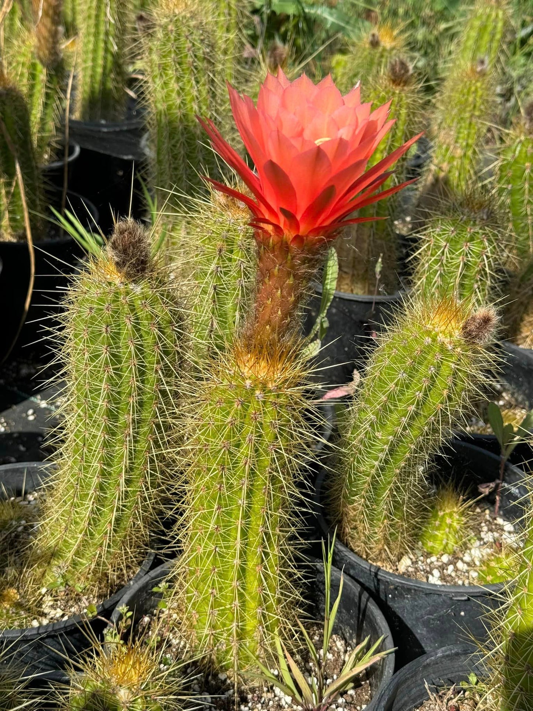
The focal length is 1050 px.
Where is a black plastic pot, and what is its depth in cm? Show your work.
Location: (428, 600)
Edge pixels: (398, 664), (483, 451)
Size in the image = sqrt((483 - 398)^2 + (664 - 451)^2) = 229 px
Actual size ≈ 15.1 cm
Distance = focal length * actual size / size in the image = 1050 * 15.1 / 229 = 69.2 cm
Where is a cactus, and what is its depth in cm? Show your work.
Location: (113, 416)
Edge pixels: (87, 586), (135, 223)
Size in the image = sqrt((135 - 87)^2 + (586 - 223)^2) = 366 px
Actual size ≈ 22.1 cm
Distance = focal length * actual size / size in the image = 1050 * 22.1 / 366 = 63.4 cm
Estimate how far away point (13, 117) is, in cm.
89.7
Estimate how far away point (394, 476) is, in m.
0.67
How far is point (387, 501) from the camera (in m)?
0.68
